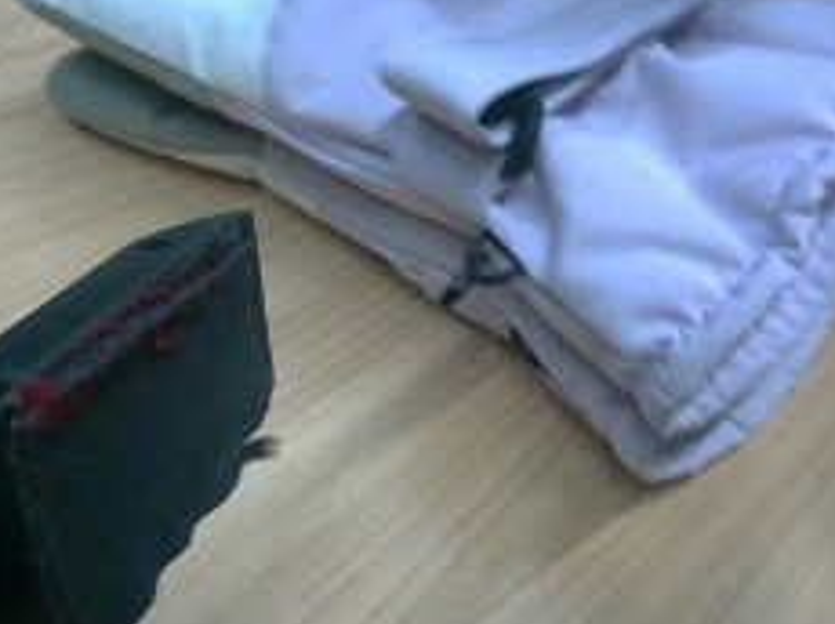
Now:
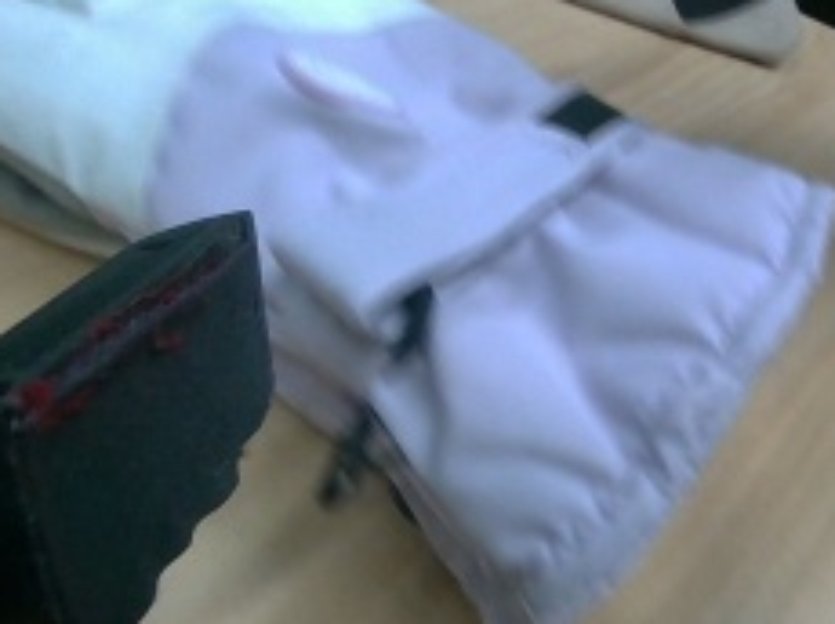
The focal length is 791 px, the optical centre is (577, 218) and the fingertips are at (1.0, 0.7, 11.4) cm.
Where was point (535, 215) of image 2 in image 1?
[637, 46]
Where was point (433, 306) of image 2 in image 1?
[542, 121]
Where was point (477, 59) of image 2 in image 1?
out of view
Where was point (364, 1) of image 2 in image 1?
out of view
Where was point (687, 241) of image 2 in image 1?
[798, 58]
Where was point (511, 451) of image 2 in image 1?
[631, 240]
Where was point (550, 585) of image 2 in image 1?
[678, 361]
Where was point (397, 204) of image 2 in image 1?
[501, 37]
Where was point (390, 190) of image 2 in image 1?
[493, 31]
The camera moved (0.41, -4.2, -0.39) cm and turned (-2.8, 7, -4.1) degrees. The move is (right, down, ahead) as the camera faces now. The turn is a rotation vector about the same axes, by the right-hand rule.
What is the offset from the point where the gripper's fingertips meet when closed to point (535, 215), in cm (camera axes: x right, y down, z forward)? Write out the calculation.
Same point in image 1: (637, 46)
Lens distortion: small
With the camera's turn undone = (637, 46) rotated by (2.8, -7, 4.1) degrees = (554, 7)
Parallax in y = 7 - 215 = -208 px
Pixels from centre = 7 - 218 = -211 px
Depth = (focal length * move down - pixels from centre * move ahead) / parallax = (791 * (-4.2) - (-211) * (-0.39)) / (-208) = (-3322.2 - 82.29) / (-208) = -3404.49 / (-208) = 16.4 cm
Right of the camera = (x - centre x) * depth / focal length = (535 - 577) * 16.4 / 791 = -0.9 cm
Down from the camera = (y - centre y) * depth / focal length = (215 - 218) * 16.4 / 791 = -0.1 cm
Offset = (right, down, depth) - fingertips = (-0.9, -0.1, 16.4) - (1.0, 0.7, 11.4) = (-1.9, -0.8, 5.0) cm
Between the fingers? no
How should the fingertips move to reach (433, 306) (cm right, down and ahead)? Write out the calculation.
Same point in image 1: (542, 121)
Lens distortion: small
With the camera's turn undone = (542, 121) rotated by (2.8, -7, 4.1) degrees = (452, 74)
Parallax in y = 74 - 306 = -232 px
Pixels from centre = 74 - 218 = -144 px
Depth = (focal length * move down - pixels from centre * move ahead) / parallax = (791 * (-4.2) - (-144) * (-0.39)) / (-232) = (-3322.2 - 56.16) / (-232) = -3378.36 / (-232) = 14.6 cm
Right of the camera = (x - centre x) * depth / focal length = (433 - 577) * 14.6 / 791 = -2.7 cm
Down from the camera = (y - centre y) * depth / focal length = (306 - 218) * 14.6 / 791 = 1.6 cm
Offset = (right, down, depth) - fingertips = (-2.7, 1.6, 14.6) - (1.0, 0.7, 11.4) = (-3.7, 0.9, 3.2) cm
Between the fingers? no
